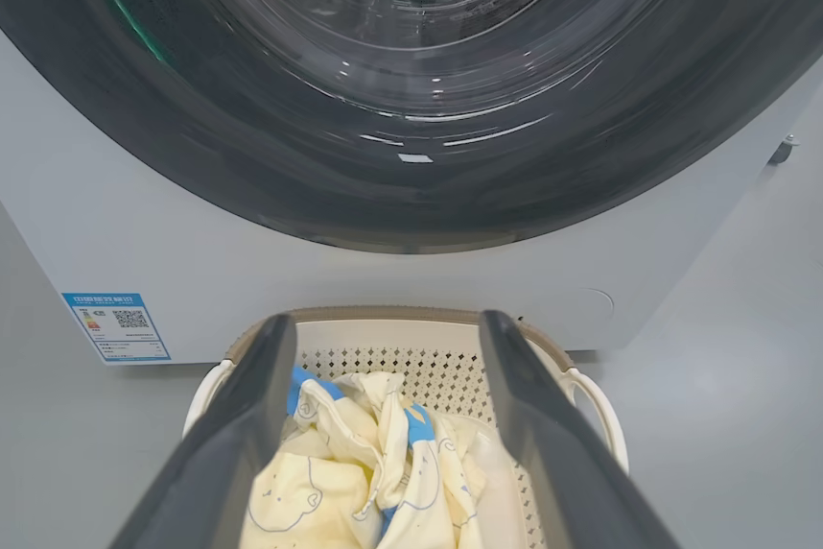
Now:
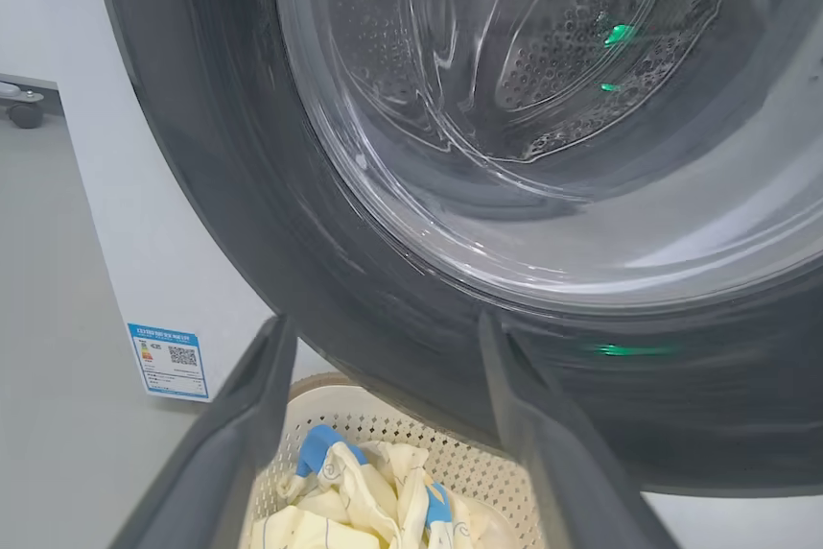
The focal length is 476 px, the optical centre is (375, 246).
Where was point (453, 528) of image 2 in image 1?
[437, 445]
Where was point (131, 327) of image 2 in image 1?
[67, 297]
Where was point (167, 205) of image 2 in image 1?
[66, 153]
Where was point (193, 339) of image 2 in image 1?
[136, 299]
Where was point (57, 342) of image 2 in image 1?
[0, 329]
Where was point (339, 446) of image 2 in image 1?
[309, 384]
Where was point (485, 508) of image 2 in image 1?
[471, 421]
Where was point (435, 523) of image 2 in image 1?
[417, 443]
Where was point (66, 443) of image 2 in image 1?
[28, 430]
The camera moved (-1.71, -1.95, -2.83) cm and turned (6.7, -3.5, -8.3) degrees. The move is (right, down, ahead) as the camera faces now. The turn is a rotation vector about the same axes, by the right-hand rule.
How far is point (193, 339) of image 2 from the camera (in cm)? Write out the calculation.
In image 1: (136, 299)
Lens distortion: small
With the camera's turn undone = (136, 299) rotated by (-6.7, 3.5, 8.3) degrees = (159, 321)
Parallax in x = 159 - 193 = -34 px
Pixels from centre = 159 - 375 = -216 px
Depth = (focal length × move right - pixels from centre × move ahead) / parallax = (476 × (-1.71) - (-216) × (-2.83)) / (-34) = (-813.96 - 611.28) / (-34) = -1425.24 / (-34) = 41.9 cm
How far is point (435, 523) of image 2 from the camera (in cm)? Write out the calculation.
In image 1: (417, 443)
Lens distortion: small
With the camera's turn undone = (417, 443) rotated by (-6.7, 3.5, 8.3) degrees = (415, 520)
Parallax in x = 415 - 435 = -20 px
Pixels from centre = 415 - 375 = 40 px
Depth = (focal length × move right - pixels from centre × move ahead) / parallax = (476 × (-1.71) - 40 × (-2.83)) / (-20) = (-813.96 - (-113.2)) / (-20) = -700.76 / (-20) = 35.0 cm
